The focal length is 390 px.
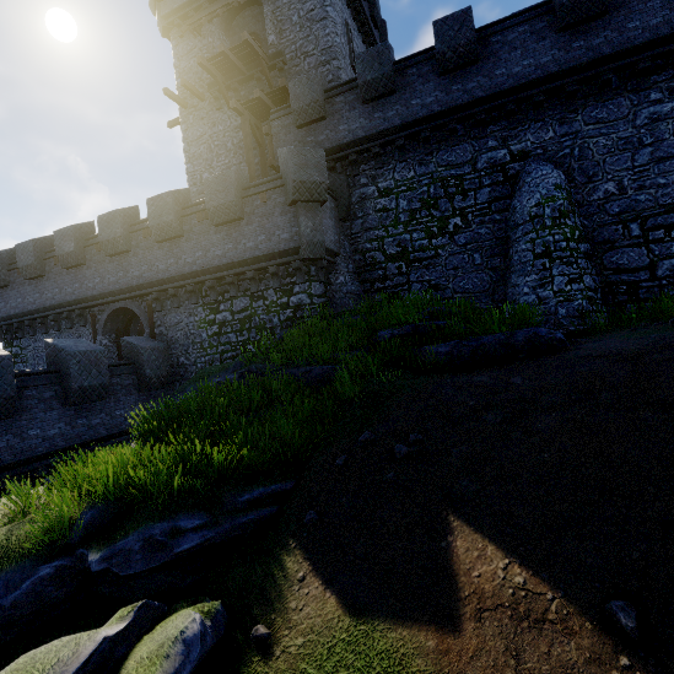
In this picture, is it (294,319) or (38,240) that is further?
(38,240)

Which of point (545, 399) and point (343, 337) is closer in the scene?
point (545, 399)

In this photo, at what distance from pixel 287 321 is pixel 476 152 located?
9585mm

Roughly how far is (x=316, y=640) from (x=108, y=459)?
4.36 m

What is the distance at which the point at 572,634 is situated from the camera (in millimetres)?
4165

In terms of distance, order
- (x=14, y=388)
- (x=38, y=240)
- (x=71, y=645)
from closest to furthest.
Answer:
(x=71, y=645) → (x=14, y=388) → (x=38, y=240)

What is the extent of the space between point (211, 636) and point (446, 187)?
15565 millimetres

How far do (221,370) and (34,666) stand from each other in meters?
9.56

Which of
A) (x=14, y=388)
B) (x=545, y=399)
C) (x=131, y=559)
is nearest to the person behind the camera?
(x=131, y=559)

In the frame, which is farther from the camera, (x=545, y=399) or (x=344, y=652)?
(x=545, y=399)

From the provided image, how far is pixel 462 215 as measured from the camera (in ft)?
50.5

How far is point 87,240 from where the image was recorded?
18141 millimetres

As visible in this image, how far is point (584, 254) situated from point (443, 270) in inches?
181

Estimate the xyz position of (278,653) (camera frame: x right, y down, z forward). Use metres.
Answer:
(-0.72, 3.81, 4.69)

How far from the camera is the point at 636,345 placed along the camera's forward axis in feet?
26.7

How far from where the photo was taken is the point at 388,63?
15.2 meters

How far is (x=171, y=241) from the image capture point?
16.3m

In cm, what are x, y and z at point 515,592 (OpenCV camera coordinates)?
(203, 293, 462)

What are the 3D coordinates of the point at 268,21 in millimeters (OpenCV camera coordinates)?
(-3545, -16095, 19871)

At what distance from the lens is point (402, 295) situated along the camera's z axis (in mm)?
16265

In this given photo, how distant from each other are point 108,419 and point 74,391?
197 centimetres

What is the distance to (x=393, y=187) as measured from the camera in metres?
16.3

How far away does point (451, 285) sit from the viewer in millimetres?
15597
